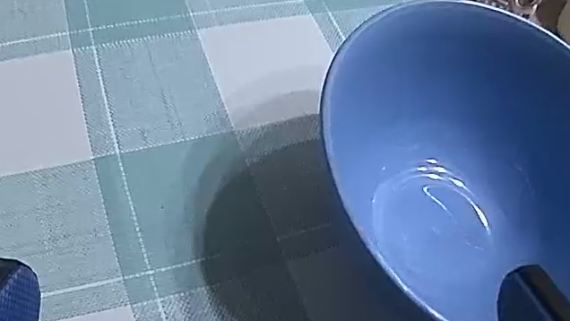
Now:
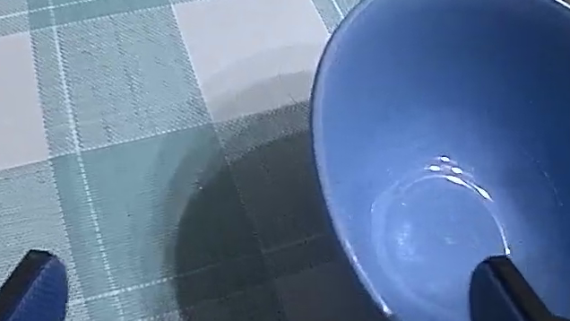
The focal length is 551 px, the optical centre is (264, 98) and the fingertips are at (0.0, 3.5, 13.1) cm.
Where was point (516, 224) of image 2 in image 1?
[501, 220]
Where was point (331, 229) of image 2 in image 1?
[341, 219]
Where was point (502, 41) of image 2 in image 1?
[489, 63]
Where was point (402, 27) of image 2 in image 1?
[392, 45]
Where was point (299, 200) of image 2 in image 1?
[310, 196]
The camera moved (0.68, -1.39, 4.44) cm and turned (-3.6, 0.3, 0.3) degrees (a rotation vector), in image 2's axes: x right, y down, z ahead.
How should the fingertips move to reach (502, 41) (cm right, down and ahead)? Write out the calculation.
Match in image 1: (489, 63)
Lens distortion: too large to triangulate
Estimated depth ≈ 23.7 cm
Right of the camera ≈ 11.0 cm
Down from the camera ≈ -2.6 cm
From the fingertips = (right, down, depth) - fingertips = (11.0, -2.6, 23.7) - (0.0, 3.5, 13.1) = (11.0, -6.1, 10.6) cm
Between the fingers? no
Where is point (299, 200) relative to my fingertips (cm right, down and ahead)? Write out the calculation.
Match in image 1: (310, 196)
Lens distortion: small
Without the rotation = (310, 196) rotated by (3.6, -0.3, -0.3) degrees = (307, 160)
Disparity in y = 160 - 200 = -40 px
Pixels from centre = 160 - 98 = 62 px
Depth = (focal length × move down - pixels from centre × move ahead) / disparity = (551 × (-1.39) - 62 × 4.44) / (-40) = (-765.89 - 275.28) / (-40) = -1041.17 / (-40) = 26.0 cm
Right of the camera = (x - centre x) × depth / focal length = (299 - 264) × 26.0 / 551 = 1.7 cm
Down from the camera = (y - centre y) × depth / focal length = (200 - 98) × 26.0 / 551 = 4.8 cm
From the fingertips = (right, down, depth) - fingertips = (1.7, 4.8, 26.0) - (0.0, 3.5, 13.1) = (1.7, 1.3, 12.9) cm
Between the fingers? no
